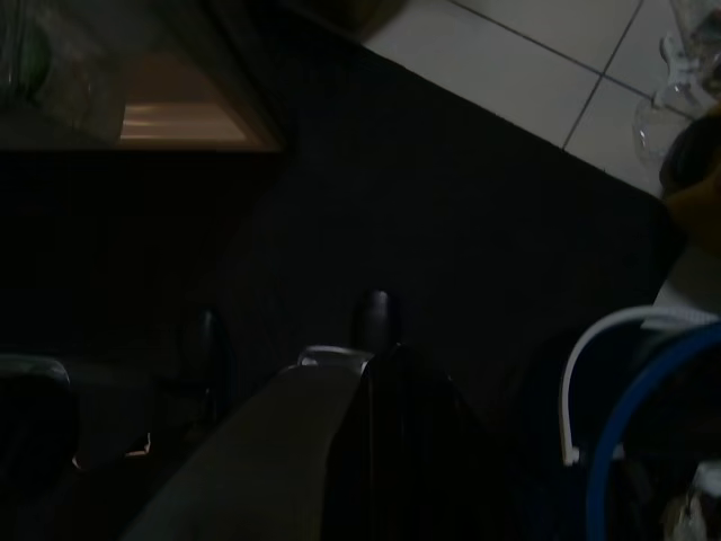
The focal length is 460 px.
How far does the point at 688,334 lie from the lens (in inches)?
13.05

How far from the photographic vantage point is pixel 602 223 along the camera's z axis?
2.066ft

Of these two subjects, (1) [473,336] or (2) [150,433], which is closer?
(2) [150,433]

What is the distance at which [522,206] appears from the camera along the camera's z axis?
2.089 ft

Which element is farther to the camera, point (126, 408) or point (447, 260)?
point (447, 260)

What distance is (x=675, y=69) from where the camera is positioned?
0.622m

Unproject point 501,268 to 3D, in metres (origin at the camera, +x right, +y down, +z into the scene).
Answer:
(0.197, 0.005, 0.633)

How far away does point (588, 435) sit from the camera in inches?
14.18

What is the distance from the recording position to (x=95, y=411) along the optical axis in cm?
39.7

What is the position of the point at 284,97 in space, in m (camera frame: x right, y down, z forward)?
(-0.106, -0.238, 0.650)

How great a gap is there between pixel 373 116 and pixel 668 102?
0.404 meters

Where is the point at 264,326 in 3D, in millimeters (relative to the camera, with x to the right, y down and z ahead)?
(-134, 86, 644)

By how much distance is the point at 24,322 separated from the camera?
666 millimetres

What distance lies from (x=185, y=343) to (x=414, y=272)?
0.338 metres

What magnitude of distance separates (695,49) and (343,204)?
20.45 inches

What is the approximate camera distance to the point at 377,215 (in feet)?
2.103

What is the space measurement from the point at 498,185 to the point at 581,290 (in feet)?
0.603

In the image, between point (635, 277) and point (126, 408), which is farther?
point (635, 277)

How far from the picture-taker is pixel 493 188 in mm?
639

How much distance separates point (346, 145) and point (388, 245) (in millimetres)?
151

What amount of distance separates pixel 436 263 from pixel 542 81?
0.974ft
